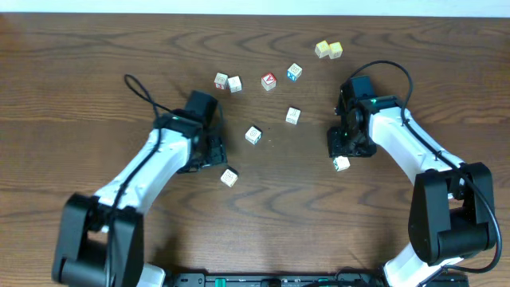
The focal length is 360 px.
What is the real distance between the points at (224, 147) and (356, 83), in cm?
31.1
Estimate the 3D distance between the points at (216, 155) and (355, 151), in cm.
30.5
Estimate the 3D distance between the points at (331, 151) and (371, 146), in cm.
9.2
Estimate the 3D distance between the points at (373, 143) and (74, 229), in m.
0.626
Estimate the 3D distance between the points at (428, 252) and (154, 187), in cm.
37.9
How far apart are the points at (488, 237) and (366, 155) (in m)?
0.376
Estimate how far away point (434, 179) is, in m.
0.462
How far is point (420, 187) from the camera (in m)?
0.470
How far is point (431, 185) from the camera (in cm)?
45.8
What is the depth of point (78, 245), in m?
0.436
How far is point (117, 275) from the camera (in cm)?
43.3
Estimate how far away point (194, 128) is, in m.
0.606
